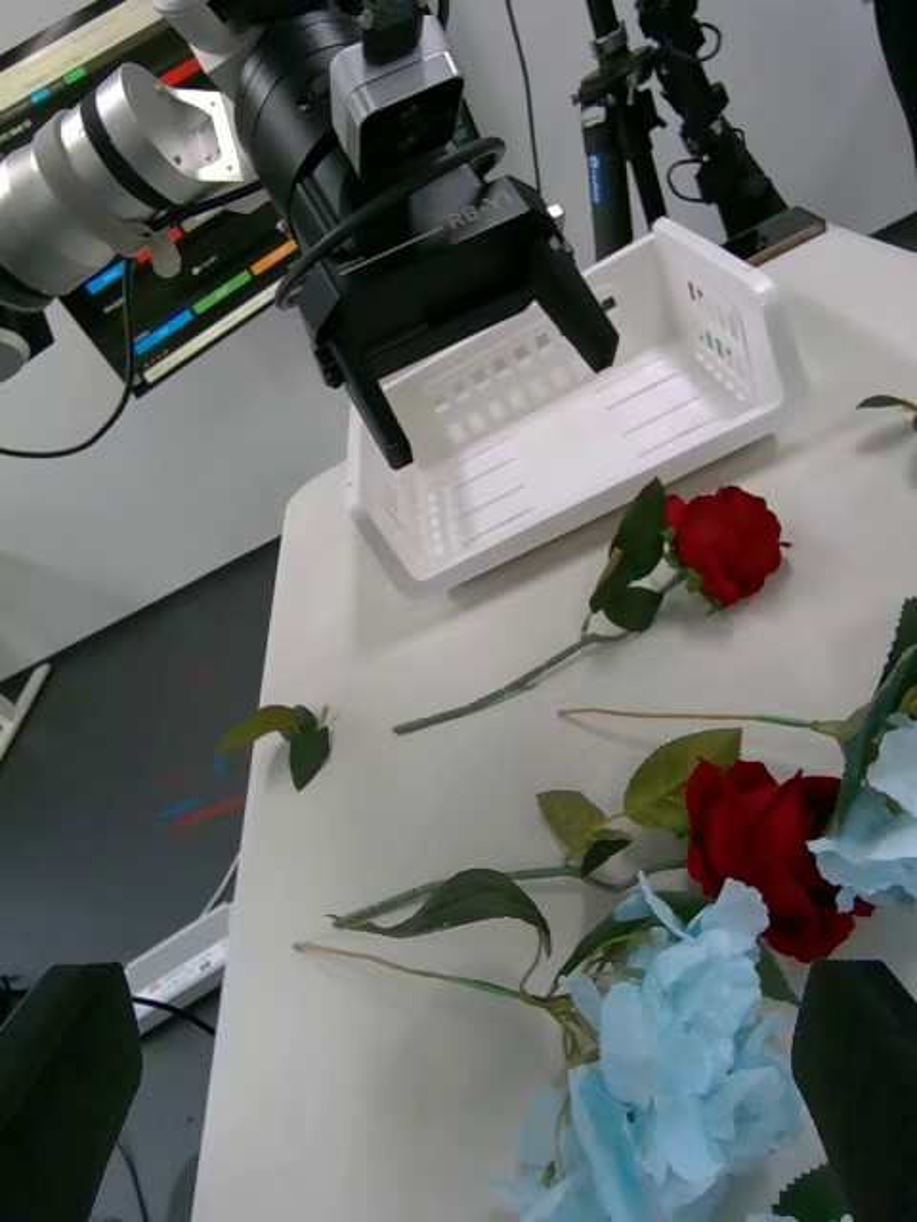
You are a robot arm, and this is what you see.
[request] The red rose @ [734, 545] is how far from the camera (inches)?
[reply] Roughly 18.5 inches from the viewpoint.
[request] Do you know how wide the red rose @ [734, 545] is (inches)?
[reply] That'd be about 2.5 inches.
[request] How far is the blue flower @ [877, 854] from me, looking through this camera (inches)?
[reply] 11.0 inches, roughly.
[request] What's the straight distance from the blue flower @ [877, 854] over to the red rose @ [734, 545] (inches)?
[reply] 9.2 inches
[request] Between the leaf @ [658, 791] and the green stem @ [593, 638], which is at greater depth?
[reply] The more distant is the green stem.
